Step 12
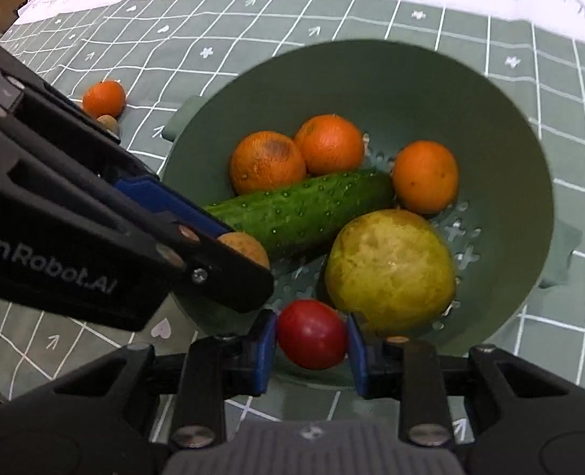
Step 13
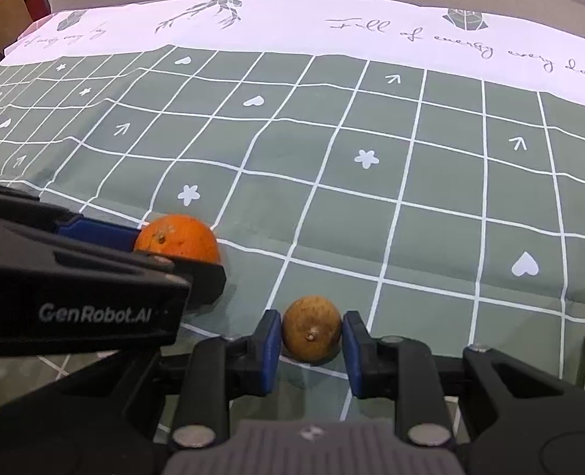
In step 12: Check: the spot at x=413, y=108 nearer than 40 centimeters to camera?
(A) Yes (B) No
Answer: A
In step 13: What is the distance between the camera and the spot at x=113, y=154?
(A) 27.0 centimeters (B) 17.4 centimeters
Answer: A
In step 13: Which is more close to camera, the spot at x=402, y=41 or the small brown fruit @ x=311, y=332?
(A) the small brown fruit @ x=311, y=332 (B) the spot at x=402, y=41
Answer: A
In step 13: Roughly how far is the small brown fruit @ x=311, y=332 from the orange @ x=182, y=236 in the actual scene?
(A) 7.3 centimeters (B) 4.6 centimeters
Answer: A
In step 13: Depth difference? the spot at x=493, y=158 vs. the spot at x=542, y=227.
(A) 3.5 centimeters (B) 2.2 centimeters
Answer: A
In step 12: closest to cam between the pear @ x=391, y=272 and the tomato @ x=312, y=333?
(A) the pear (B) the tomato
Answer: B
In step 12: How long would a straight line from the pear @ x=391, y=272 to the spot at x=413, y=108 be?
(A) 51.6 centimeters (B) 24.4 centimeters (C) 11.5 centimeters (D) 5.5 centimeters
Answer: C
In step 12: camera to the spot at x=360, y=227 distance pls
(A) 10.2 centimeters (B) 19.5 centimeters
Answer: B
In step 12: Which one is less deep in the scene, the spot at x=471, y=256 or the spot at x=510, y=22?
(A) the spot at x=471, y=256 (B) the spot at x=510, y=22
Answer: A
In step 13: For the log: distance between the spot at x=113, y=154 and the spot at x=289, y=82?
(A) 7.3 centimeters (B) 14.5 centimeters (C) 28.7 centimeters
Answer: B
